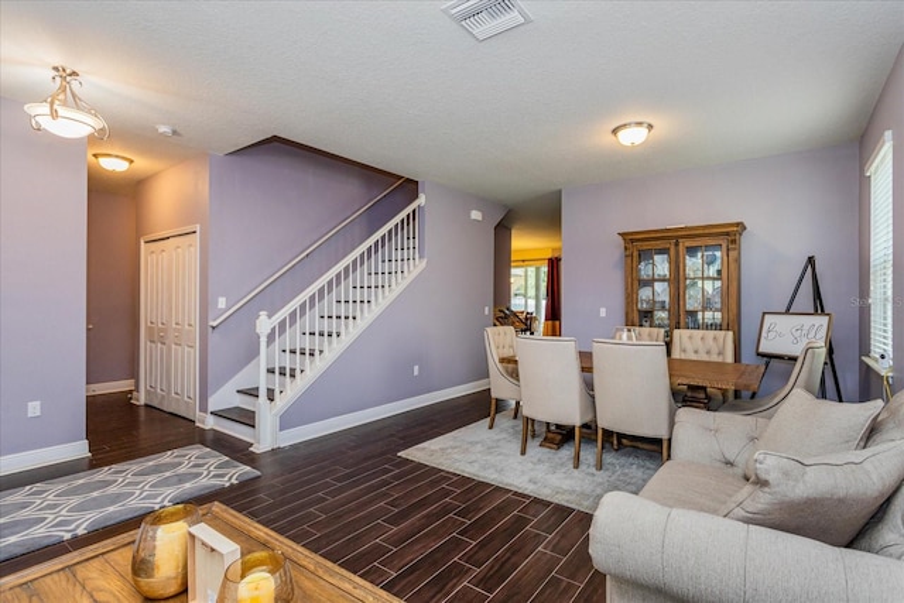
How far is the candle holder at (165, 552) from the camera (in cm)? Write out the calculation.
Opposite edges: (172, 505), (154, 600)
Actual size ≈ 25.1 cm
Size in pixels = √((172 − 154)² + (600 − 505)²) = 97 px
Focal length ≈ 440 px
Distance = focal length × actual size / size in pixels = 440 × 25.1 / 97 = 113.9 cm
